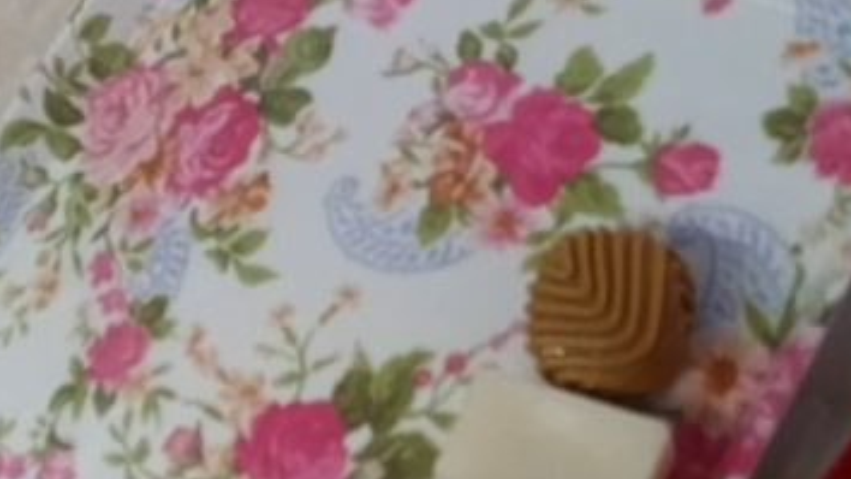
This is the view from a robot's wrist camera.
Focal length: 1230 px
<question>Going from the bottom of the image toward the top, which do you get to later: the chocolate at 614,297 or the white block at 575,460?
Options: the white block | the chocolate</question>
<answer>the chocolate</answer>
<question>Treating the image as a 2D array with row 0 at the bottom, is the white block at 575,460 in a higher-numbered row than the chocolate at 614,297?
Options: yes | no</question>
<answer>no</answer>
